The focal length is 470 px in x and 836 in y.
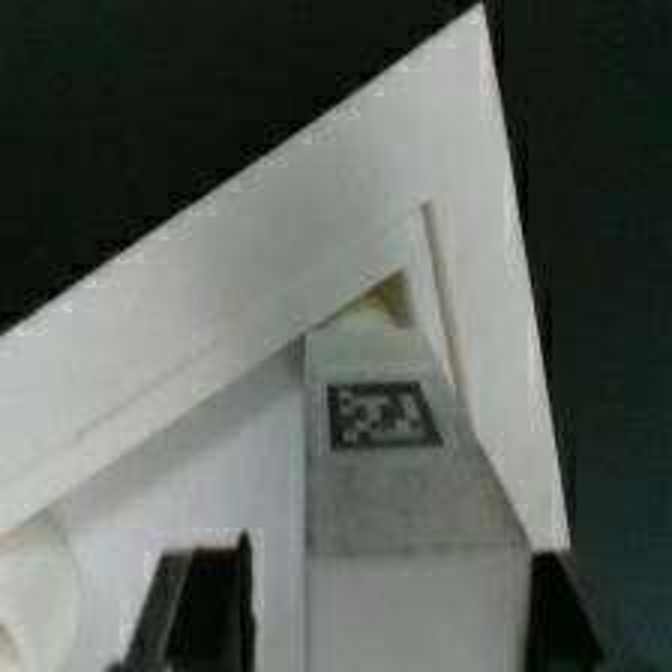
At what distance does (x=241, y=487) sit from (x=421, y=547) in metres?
0.108

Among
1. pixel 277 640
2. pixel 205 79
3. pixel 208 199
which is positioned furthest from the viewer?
pixel 277 640

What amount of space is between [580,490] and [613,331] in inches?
1.31

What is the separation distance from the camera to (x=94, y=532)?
158 millimetres

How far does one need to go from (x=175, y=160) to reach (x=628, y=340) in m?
0.152

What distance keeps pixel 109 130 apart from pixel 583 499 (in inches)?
6.73

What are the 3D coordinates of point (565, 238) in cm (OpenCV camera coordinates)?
(7.3, -1.7, 15.5)

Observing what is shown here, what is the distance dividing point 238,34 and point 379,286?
2.34 inches

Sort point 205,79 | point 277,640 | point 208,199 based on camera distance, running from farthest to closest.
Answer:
1. point 277,640
2. point 205,79
3. point 208,199

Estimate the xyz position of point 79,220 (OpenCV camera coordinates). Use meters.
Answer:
(-0.080, -0.019, 0.145)

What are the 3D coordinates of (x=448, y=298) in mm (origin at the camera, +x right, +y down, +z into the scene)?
(29, -5, 128)

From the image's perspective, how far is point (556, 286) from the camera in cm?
15.7

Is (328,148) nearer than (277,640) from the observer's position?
Yes

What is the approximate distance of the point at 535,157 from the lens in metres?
0.151

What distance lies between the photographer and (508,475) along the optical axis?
5.34 inches

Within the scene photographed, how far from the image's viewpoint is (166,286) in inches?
4.82

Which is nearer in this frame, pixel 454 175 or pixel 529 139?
pixel 454 175

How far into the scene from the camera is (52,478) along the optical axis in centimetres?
12.8

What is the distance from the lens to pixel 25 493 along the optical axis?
129mm

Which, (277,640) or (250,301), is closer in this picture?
(250,301)

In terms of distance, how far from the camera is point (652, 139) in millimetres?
152

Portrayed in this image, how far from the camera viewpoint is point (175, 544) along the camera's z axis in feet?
0.528

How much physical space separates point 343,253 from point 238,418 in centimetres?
5.4
